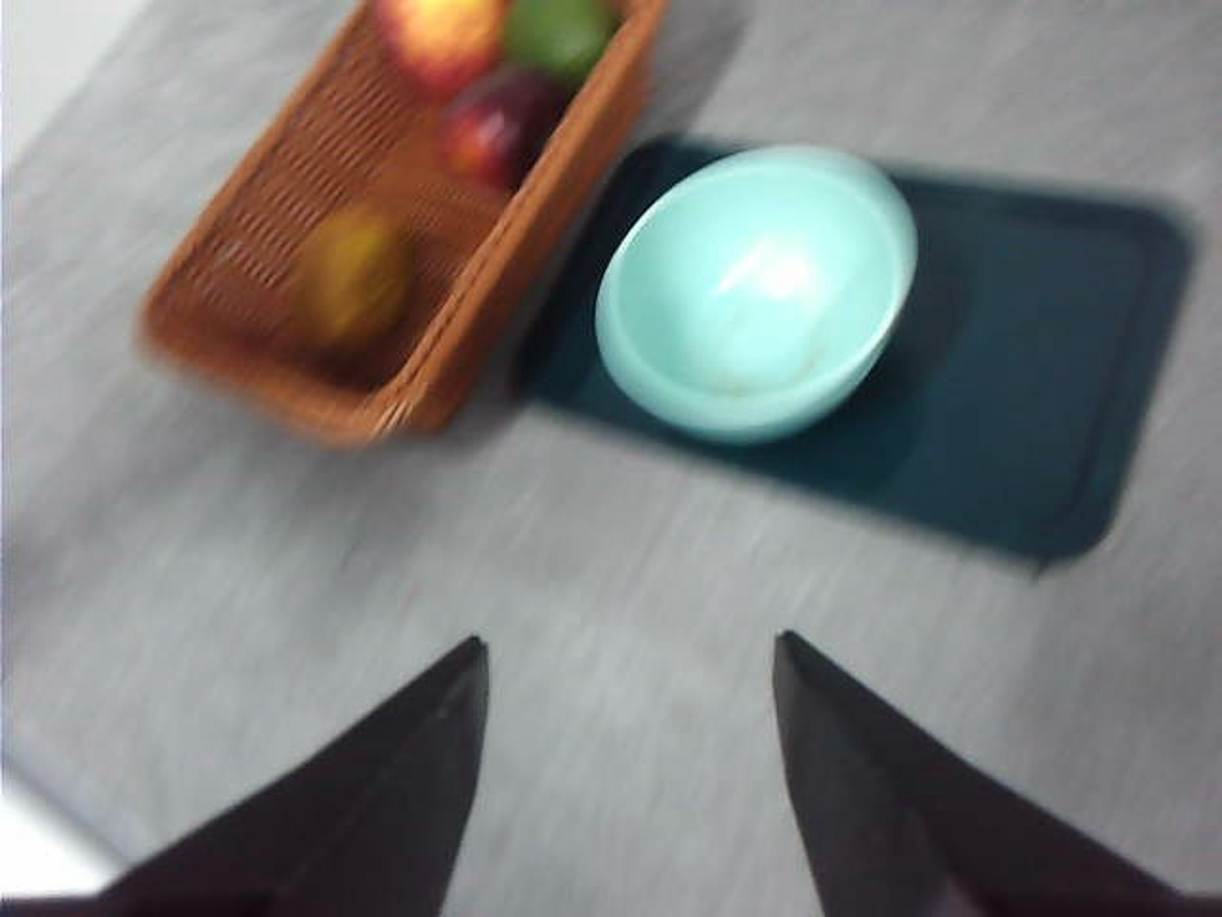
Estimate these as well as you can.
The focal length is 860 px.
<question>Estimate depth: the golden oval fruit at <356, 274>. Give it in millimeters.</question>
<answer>434 millimeters.</answer>
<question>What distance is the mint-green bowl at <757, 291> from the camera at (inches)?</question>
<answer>15.4 inches.</answer>
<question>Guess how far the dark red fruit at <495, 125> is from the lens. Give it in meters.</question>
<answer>0.421 meters.</answer>
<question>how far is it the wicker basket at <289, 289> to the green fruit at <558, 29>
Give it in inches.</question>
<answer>8.2 inches.</answer>
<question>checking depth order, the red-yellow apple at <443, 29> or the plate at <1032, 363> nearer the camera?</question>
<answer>The plate.</answer>
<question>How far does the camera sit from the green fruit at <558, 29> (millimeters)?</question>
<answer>430 millimeters.</answer>
